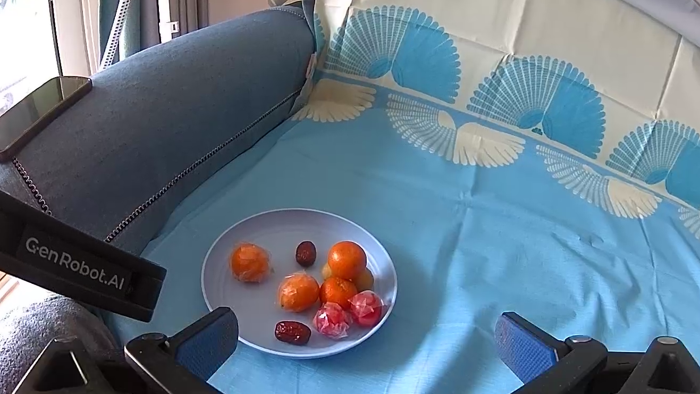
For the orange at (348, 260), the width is 1.5 in.
